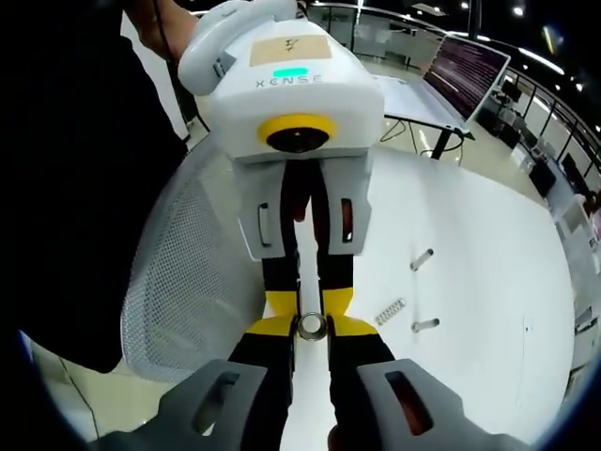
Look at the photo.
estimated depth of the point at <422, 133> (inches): 75.5
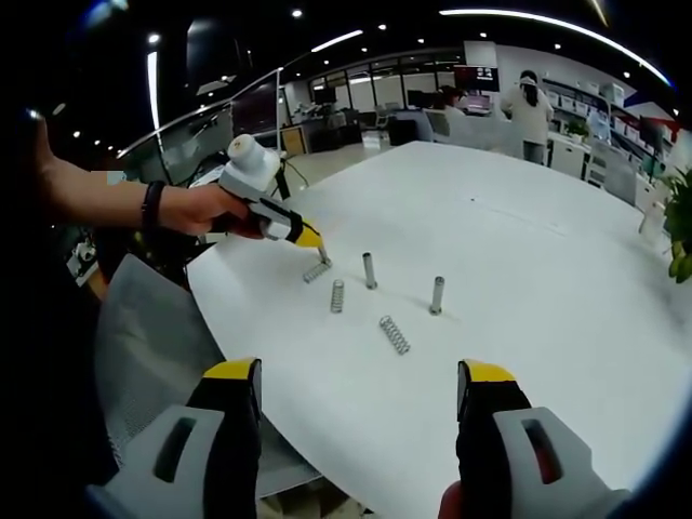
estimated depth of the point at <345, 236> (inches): 17.7
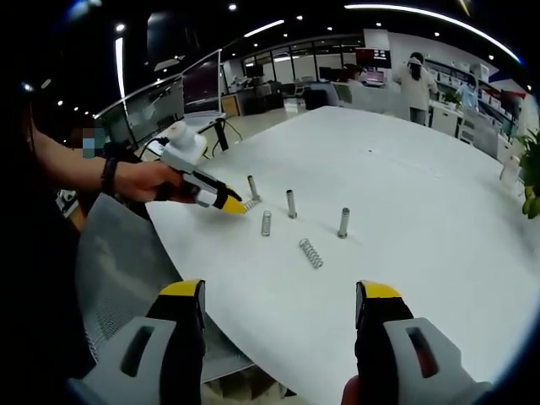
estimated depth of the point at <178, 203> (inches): 17.5
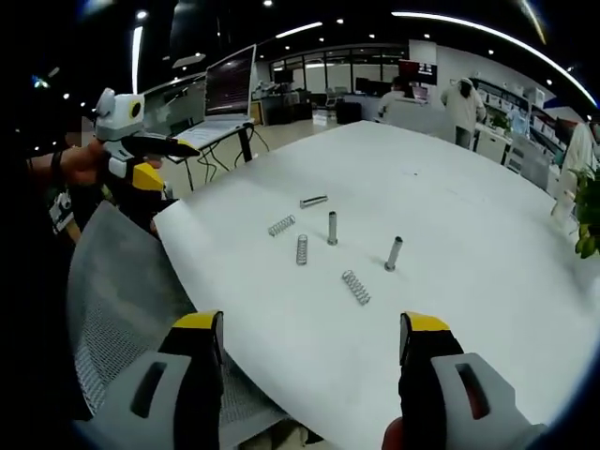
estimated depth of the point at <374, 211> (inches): 14.8
